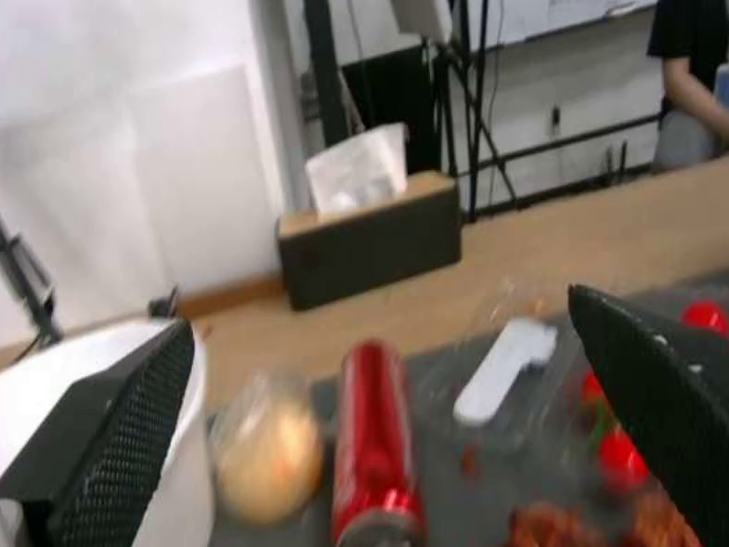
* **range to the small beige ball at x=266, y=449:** 30 centimeters
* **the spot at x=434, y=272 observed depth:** 57 centimeters
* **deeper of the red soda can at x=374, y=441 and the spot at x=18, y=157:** the spot at x=18, y=157
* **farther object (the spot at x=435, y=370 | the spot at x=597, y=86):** the spot at x=597, y=86
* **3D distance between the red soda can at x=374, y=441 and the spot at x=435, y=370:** 15 centimeters
